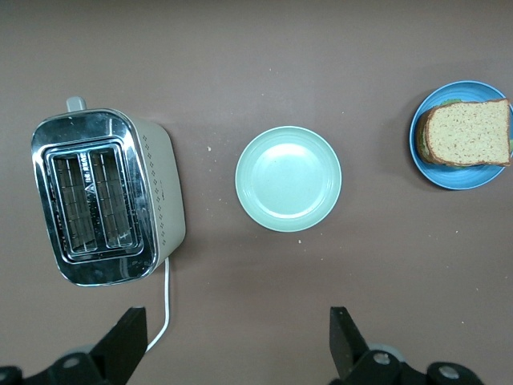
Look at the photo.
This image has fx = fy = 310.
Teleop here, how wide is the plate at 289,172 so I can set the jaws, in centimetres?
20.0 centimetres
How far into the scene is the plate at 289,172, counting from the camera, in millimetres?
599 millimetres
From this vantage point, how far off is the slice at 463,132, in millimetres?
529 millimetres
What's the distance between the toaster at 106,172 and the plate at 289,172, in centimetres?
31.9 centimetres
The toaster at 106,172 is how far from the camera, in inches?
17.9 inches
